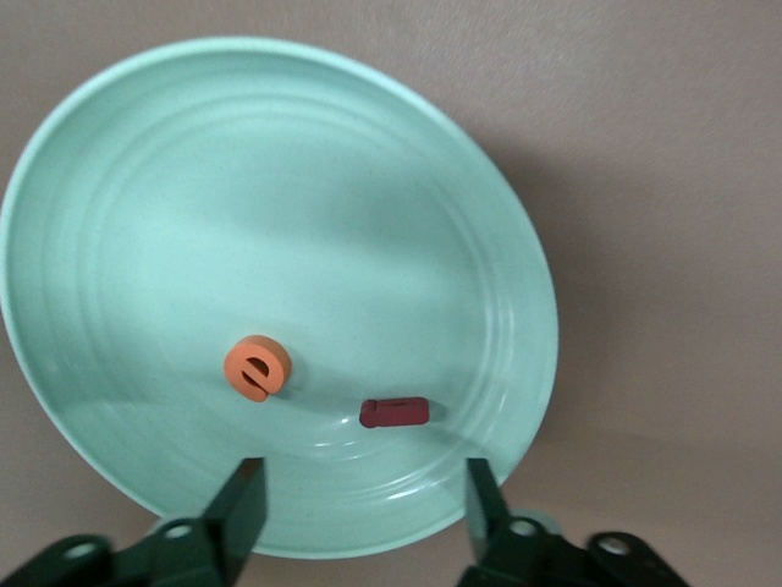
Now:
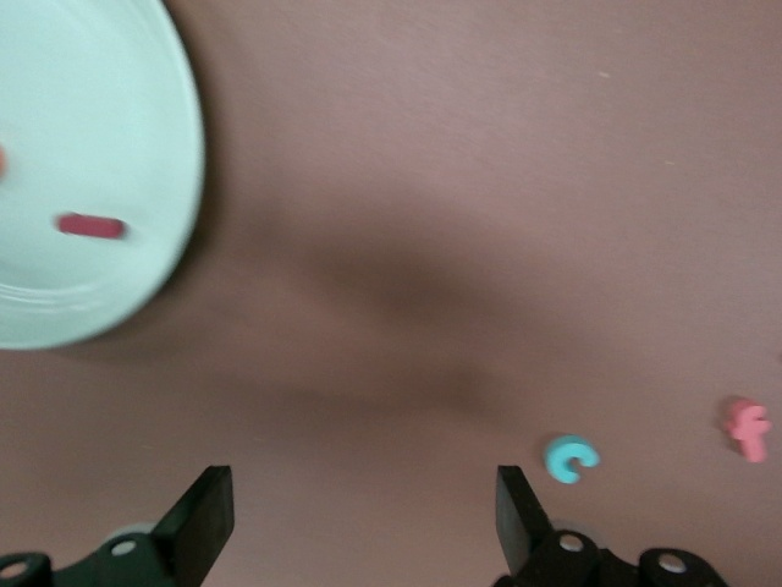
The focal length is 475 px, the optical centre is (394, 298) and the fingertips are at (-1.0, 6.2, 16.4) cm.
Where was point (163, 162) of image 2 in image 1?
[470, 328]
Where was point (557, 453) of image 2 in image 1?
out of view
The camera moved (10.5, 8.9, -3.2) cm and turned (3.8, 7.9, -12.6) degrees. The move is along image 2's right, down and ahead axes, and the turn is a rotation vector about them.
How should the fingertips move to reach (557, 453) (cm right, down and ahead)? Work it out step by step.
Match in image 1: out of view, so can't triangulate
Depth by eye: about 24.7 cm
Right of the camera = (x - centre x) * depth / focal length = (557 - 394) * 24.7 / 475 = 8.5 cm
Down from the camera = (y - centre y) * depth / focal length = (453 - 298) * 24.7 / 475 = 8.1 cm
Offset = (right, down, depth) - fingertips = (8.5, 8.1, 24.7) - (-1.0, 6.2, 16.4) = (9.5, 1.9, 8.3) cm
If I closed now, would that point be between the fingertips? no
